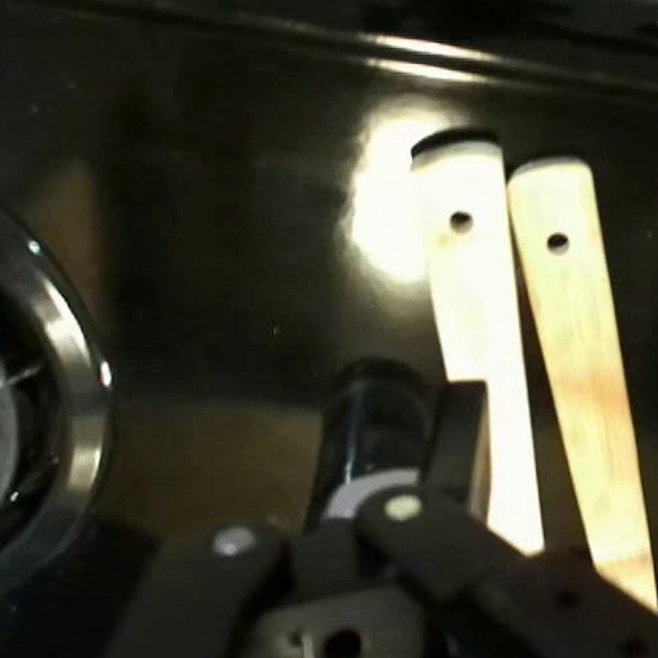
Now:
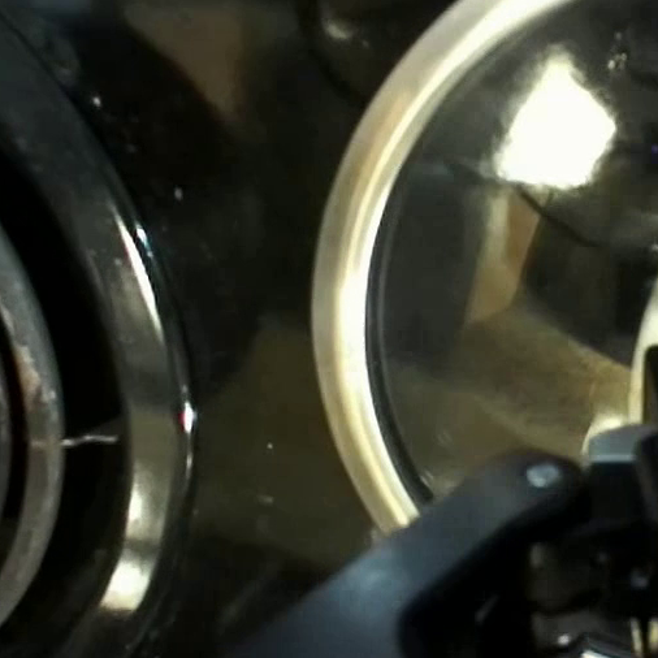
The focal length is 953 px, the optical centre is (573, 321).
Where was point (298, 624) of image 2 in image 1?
on the gripper
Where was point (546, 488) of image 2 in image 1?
on the gripper
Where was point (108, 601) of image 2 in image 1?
out of view
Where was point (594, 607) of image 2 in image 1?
on the gripper
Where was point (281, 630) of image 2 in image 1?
on the gripper
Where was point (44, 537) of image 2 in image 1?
out of view
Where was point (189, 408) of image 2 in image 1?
out of view
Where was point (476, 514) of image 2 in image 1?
on the gripper
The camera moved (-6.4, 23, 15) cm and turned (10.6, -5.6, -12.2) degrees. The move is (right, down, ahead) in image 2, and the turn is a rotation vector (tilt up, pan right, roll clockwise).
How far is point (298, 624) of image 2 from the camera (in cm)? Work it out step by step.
In image 1: it moves with the camera, so can't triangulate
Depth by eye ≈ 9.4 cm
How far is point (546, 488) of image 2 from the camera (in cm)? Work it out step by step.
In image 1: it moves with the camera, so can't triangulate
Depth by eye ≈ 12.0 cm
